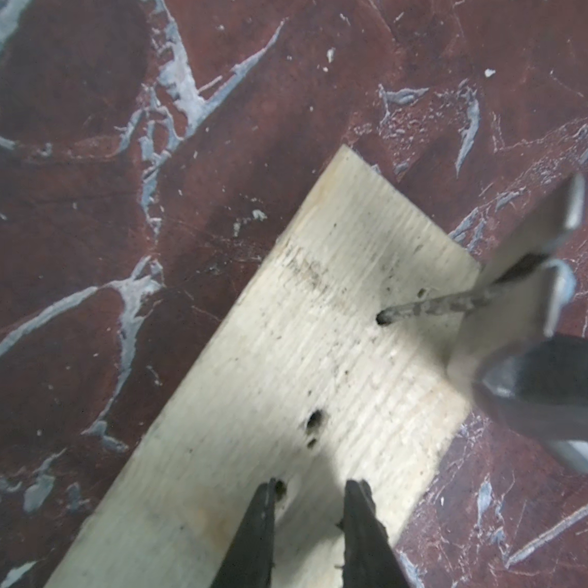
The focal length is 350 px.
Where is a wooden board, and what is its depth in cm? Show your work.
Location: (297, 392)
Endpoints: (186, 376), (405, 525)
Size in pixels = sqrt((405 - 186)^2 + (525 - 376)^2) = 265 px
True size: about 7.7 cm
Distance from the camera = focal length * true size / size in pixels = 350 * 7.7 / 265 = 10.2 cm
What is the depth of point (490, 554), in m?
0.16
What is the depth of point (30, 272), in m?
0.12
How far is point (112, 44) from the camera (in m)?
0.13
